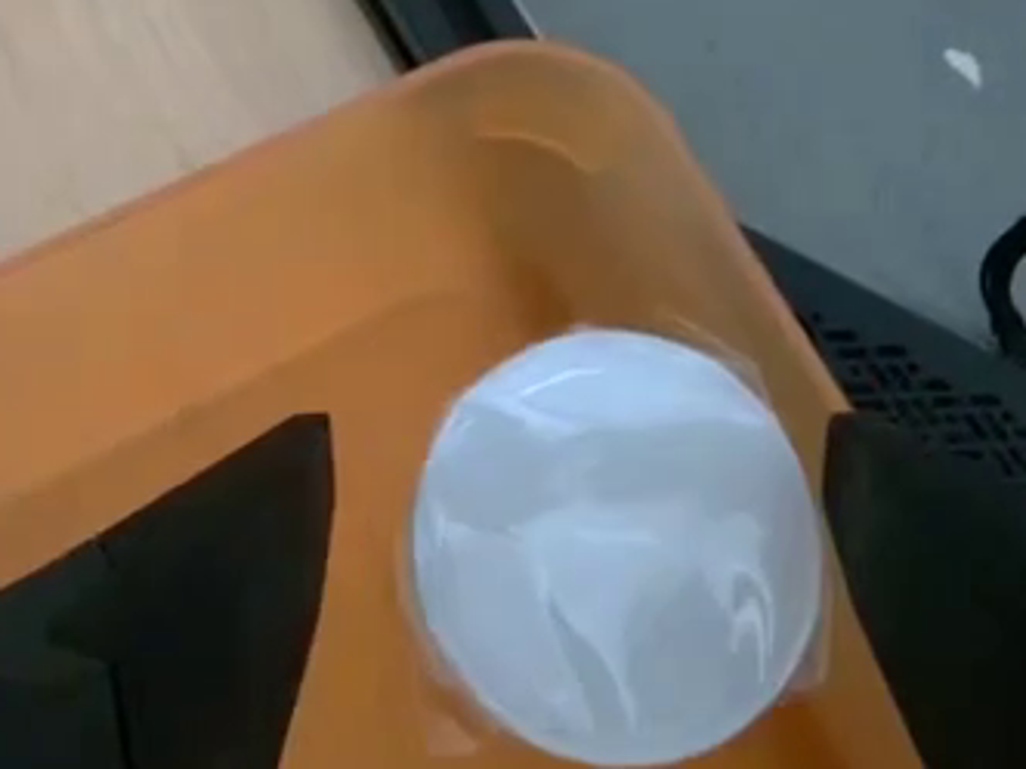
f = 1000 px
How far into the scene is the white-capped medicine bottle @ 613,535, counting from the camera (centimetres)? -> 10.3 centimetres.
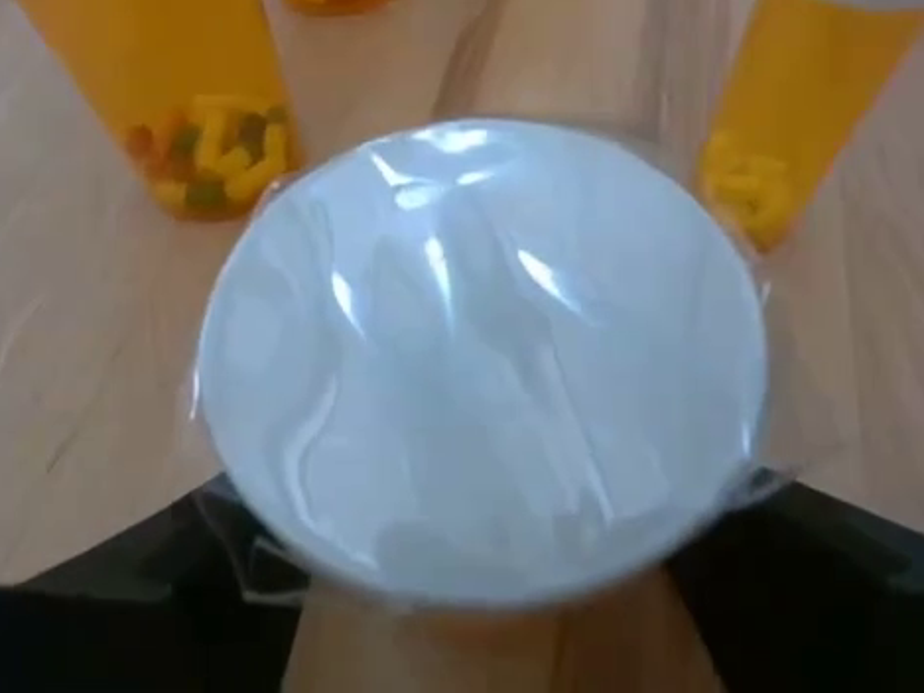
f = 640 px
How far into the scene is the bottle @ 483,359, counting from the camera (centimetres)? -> 7.4 centimetres.
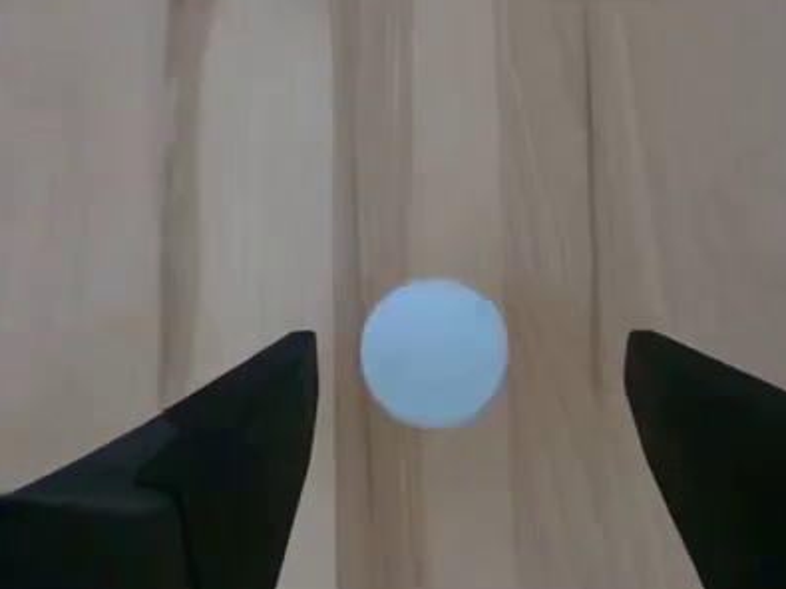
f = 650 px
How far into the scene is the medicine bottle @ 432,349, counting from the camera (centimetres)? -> 11.5 centimetres.
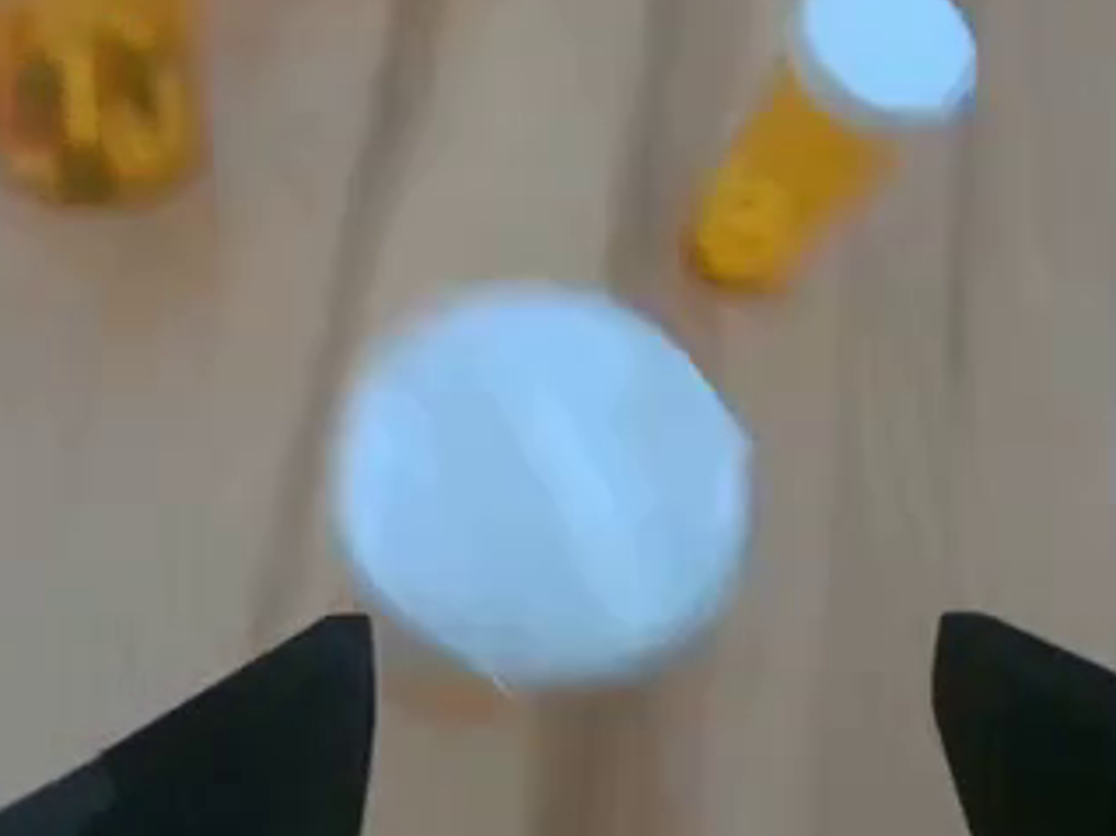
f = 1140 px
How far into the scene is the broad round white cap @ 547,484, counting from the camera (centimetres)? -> 12.1 centimetres.
